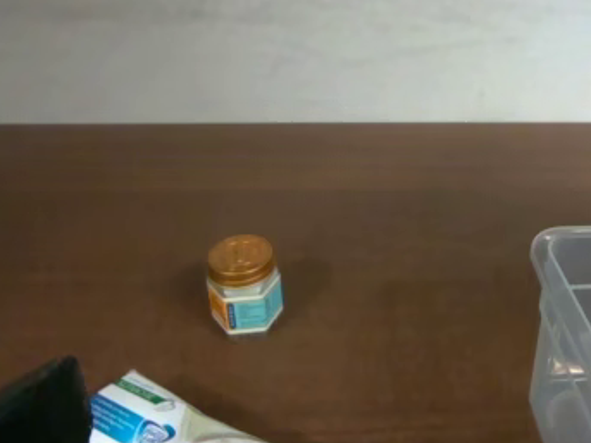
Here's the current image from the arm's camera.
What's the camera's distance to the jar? 324mm.
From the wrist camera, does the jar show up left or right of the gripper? Left.
